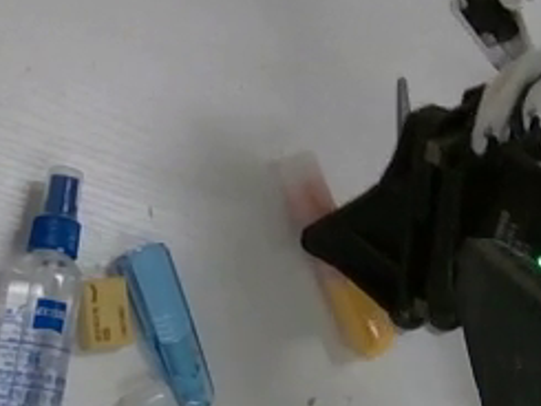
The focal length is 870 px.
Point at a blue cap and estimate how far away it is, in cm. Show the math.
Location: (56, 228)
Opposite edges: (52, 249), (65, 169)
Apparent span = sqrt((65 - 52)**2 + (249 - 169)**2) = 81 px
True span ~ 3.9 cm
Distance = focal length * true span / apparent span = 870 * 3.9 / 81 = 41.9 cm
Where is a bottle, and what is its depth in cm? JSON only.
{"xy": [40, 283], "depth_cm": 37.2}
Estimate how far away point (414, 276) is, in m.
0.395
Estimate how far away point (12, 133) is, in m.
0.411
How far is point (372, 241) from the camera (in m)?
0.422
